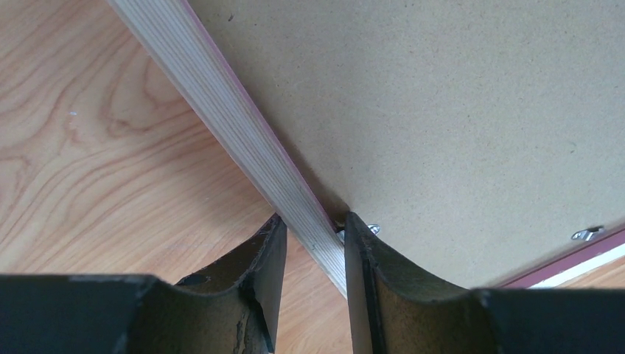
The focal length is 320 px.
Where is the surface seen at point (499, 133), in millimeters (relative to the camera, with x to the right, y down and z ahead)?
(84, -21, 146)

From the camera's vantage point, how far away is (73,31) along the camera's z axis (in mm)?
96

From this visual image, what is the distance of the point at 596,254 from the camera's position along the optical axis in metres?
0.214

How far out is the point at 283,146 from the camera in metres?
0.130

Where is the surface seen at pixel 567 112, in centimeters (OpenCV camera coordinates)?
(11.6, -3.2, 14.7)

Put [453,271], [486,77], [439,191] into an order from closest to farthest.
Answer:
[486,77] < [439,191] < [453,271]

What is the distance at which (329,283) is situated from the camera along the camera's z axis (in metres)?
0.194

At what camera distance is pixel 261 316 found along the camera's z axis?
7.3 centimetres

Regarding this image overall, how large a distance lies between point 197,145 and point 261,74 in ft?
0.127

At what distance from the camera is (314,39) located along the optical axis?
0.108 metres

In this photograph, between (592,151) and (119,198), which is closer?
(119,198)

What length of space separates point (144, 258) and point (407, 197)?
0.430 feet

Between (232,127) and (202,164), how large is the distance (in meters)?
0.027

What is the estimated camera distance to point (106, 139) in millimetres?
116

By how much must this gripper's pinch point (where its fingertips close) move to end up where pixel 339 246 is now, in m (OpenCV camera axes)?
(0.012, 0.016, 0.011)

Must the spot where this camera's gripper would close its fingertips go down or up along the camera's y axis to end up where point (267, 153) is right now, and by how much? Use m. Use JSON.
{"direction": "up", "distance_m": 0.028}

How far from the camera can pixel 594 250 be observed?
0.215m

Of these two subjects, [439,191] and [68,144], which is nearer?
[68,144]

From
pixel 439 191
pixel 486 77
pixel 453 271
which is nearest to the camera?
pixel 486 77

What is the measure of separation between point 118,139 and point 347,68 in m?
0.089

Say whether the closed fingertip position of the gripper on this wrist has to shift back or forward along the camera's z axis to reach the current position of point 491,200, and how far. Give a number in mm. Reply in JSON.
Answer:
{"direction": "forward", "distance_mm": 21}

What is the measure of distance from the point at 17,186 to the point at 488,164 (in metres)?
0.201

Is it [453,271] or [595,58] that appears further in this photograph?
[453,271]

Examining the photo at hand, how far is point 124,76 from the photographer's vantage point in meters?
0.106

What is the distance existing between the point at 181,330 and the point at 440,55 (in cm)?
12.1

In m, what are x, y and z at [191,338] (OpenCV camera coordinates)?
(-0.016, 0.021, 0.041)

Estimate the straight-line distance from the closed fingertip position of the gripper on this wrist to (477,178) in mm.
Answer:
84
